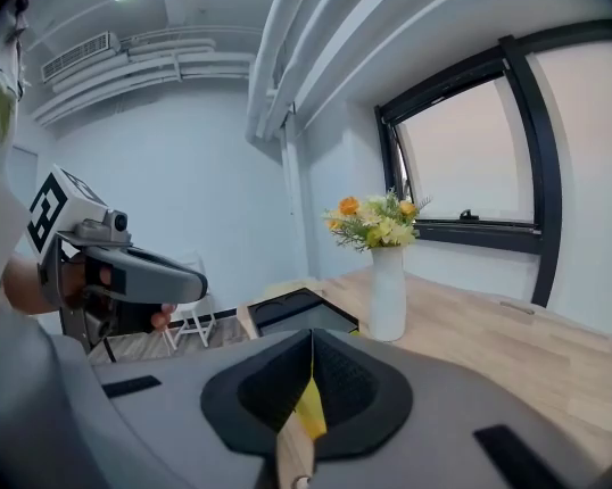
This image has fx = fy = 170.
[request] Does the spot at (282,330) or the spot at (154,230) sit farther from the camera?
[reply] The spot at (154,230).
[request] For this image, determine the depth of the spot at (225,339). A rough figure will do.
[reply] 1.5 meters.
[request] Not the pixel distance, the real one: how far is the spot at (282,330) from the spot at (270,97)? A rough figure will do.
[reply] 1.9 meters.
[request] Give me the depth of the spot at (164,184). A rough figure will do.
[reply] 1.5 meters.
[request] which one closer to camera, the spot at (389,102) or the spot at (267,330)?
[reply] The spot at (267,330).
